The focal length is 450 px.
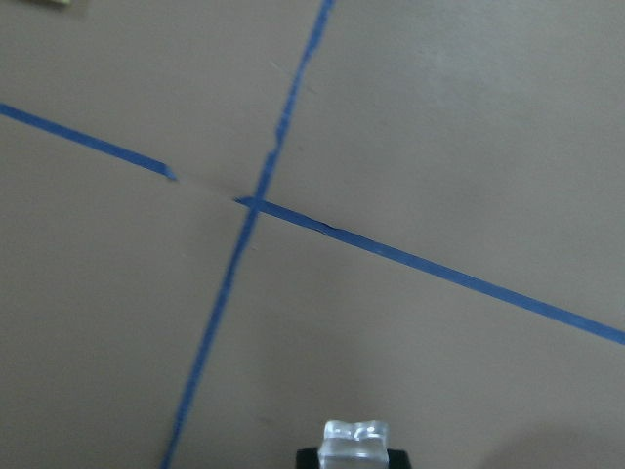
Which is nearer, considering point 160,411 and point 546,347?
point 546,347

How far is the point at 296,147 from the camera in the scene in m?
0.389

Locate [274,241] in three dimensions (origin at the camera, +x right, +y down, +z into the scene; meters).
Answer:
(-0.034, 0.008, 0.390)

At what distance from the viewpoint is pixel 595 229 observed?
36.7 cm

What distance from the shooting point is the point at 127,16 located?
0.405 metres

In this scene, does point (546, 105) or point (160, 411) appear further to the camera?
point (160, 411)

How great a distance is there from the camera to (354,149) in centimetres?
38.5

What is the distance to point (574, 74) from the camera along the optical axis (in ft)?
1.213

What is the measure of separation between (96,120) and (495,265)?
1.215 feet

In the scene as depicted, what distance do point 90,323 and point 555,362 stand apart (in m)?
0.399

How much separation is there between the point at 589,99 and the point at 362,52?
19.0 centimetres

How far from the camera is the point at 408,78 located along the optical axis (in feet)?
1.252

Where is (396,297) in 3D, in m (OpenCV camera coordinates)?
(0.070, 0.054, 0.380)

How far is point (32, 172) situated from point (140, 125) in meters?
0.110

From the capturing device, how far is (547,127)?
1.217 feet

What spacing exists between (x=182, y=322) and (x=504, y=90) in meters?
0.338

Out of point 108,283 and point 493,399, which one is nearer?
point 493,399

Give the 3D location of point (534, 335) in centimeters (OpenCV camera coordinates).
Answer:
(18.1, 8.4, 37.0)

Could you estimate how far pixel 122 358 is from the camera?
0.401 meters

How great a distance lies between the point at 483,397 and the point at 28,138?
18.10 inches

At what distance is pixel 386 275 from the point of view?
381 millimetres
